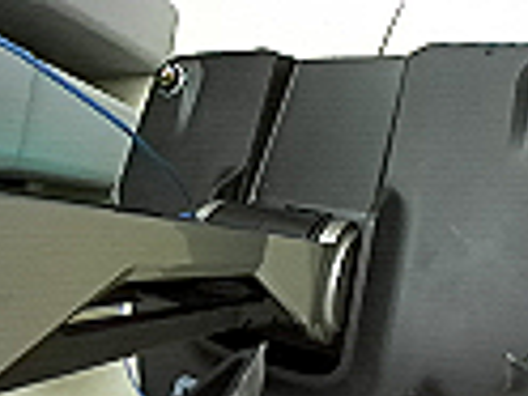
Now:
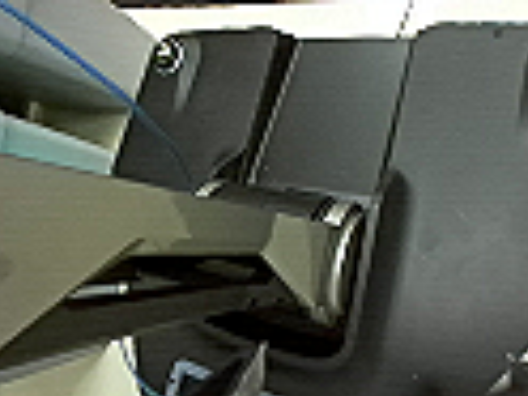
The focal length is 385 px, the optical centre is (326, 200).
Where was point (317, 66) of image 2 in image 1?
[315, 86]
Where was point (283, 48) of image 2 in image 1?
[282, 69]
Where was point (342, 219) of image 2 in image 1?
[338, 236]
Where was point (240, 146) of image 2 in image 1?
[240, 165]
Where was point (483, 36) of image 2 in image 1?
[474, 56]
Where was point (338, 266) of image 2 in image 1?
[334, 283]
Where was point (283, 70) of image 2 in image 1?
[282, 88]
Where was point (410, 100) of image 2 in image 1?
[405, 118]
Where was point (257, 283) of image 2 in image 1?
[253, 302]
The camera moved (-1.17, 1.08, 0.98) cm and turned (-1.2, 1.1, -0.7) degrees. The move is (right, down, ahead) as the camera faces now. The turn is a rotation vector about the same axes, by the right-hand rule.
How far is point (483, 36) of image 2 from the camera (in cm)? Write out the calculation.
Same point in image 1: (474, 56)
Lens distortion: small
Corrected for the turn = (474, 56) rotated by (1.2, -1.1, 0.7) degrees = (469, 50)
Parallax in x = 469 − 483 = -14 px
Pixels from centre = 469 − 326 = 143 px
Depth = (focal length × move right − pixels from centre × move ahead) ÷ parallax = (385 × (-1.17) − 143 × 0.98) ÷ (-14) = (-450.45 − 140.14) ÷ (-14) = -590.59 ÷ (-14) = 42.2 cm
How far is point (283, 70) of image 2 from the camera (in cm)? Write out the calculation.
Same point in image 1: (282, 88)
Lens distortion: small
Corrected for the turn = (282, 88) rotated by (1.2, -1.1, 0.7) degrees = (276, 78)
Parallax in y = 78 − 70 = 8 px, too small to triangulate
Depth ≈ 53.7 cm
